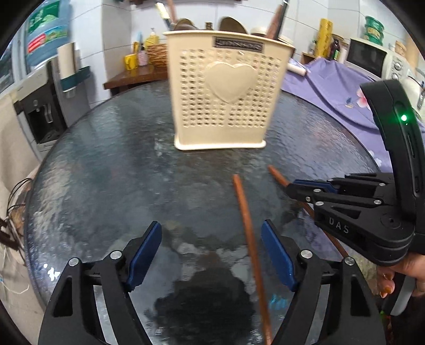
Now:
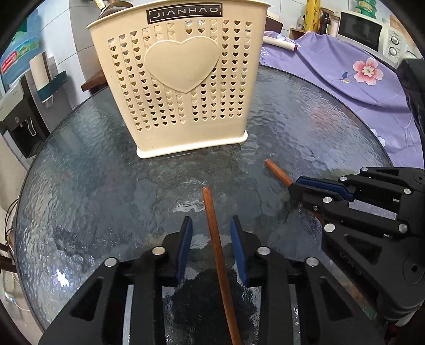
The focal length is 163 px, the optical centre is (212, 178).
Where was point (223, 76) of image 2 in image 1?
[255, 95]
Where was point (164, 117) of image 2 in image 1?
[207, 118]
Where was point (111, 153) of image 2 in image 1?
[148, 143]
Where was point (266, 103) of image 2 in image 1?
[277, 120]
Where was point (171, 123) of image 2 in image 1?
[211, 124]
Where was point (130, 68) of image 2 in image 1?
[192, 76]
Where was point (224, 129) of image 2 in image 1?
[248, 136]
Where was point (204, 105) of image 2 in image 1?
[238, 114]
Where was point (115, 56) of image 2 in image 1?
[183, 64]
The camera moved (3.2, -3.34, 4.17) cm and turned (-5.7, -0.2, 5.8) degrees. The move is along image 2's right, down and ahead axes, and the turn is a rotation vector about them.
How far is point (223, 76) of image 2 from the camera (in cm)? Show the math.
In image 1: (255, 95)
Lens distortion: too large to triangulate
Depth ≈ 12.0 cm
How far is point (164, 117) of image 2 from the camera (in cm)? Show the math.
In image 1: (207, 118)
Lens distortion: too large to triangulate
Depth ≈ 14.4 cm
